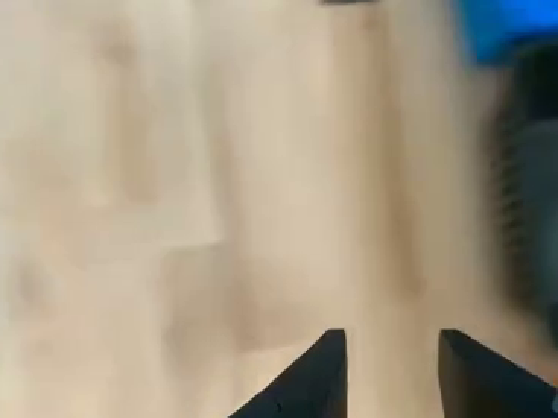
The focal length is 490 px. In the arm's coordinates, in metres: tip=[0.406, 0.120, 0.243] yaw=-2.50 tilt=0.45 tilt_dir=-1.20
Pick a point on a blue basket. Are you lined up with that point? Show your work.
Blue basket: pixel (513, 14)
Where the gripper would land: (321, 314)
Error right in the image ≈ 0.053 m
Error up in the image ≈ 0.111 m
Image right, in the arm's axes = (cos(yaw), sin(yaw)) = (cos(-2.50), sin(-2.50)) = (-0.801, -0.598)
Image up, in the arm's axes = (-sin(yaw), cos(yaw)) = (0.598, -0.801)
Move = error right × image right + error up × image up = 0.053 × (-0.801, -0.598) + 0.111 × (0.598, -0.801) = (0.024, -0.121) m
Target = tip + move = (0.406, 0.120) + (0.024, -0.121) = (0.430, -0.001) m
Length of the move = √(0.024² + (-0.121)²) = 0.123 m
Lined up (within 0.02 m)? 0.123 ≥ 0.02, so no
